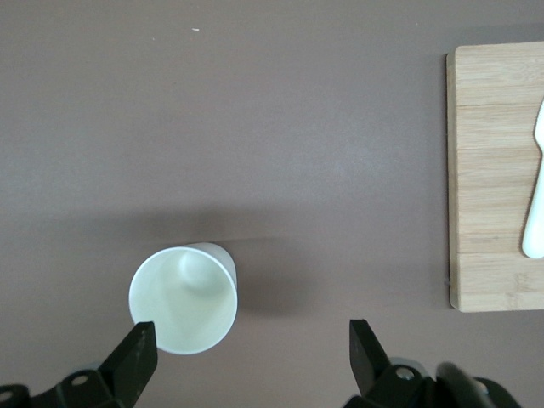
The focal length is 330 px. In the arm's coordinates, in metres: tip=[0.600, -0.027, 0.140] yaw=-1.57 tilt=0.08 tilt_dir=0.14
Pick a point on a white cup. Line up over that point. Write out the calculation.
White cup: at (184, 285)
Spot straight below the gripper: (262, 263)
Error right in the picture ~ -0.073 m
Error up in the picture ~ -0.020 m
Picture right, in the arm's axes = (cos(yaw), sin(yaw)) = (cos(-1.57), sin(-1.57)) = (0.001, -1.000)
Picture up, in the arm's axes = (-sin(yaw), cos(yaw)) = (1.000, 0.001)
Move = error right * picture right + error up * picture up = -0.073 * (0.001, -1.000) + (-0.020) * (1.000, 0.001) = (-0.020, 0.073) m
Target = tip + move = (0.600, -0.027) + (-0.020, 0.073) = (0.580, 0.046) m
Length of the move = sqrt((-0.020)**2 + 0.073**2) = 0.076 m
Lined up already (within 0.02 m)? 0.076 >= 0.02, so no
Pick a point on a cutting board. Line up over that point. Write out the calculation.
Cutting board: at (495, 81)
Spot straight below the gripper: (262, 263)
Error right in the picture ~ 0.207 m
Error up in the picture ~ 0.163 m
Picture right, in the arm's axes = (cos(yaw), sin(yaw)) = (cos(-1.57), sin(-1.57)) = (0.001, -1.000)
Picture up, in the arm's axes = (-sin(yaw), cos(yaw)) = (1.000, 0.001)
Move = error right * picture right + error up * picture up = 0.207 * (0.001, -1.000) + 0.163 * (1.000, 0.001) = (0.163, -0.207) m
Target = tip + move = (0.600, -0.027) + (0.163, -0.207) = (0.763, -0.234) m
Length of the move = sqrt(0.163**2 + (-0.207)**2) = 0.263 m
Lined up already (within 0.02 m)? 0.263 >= 0.02, so no
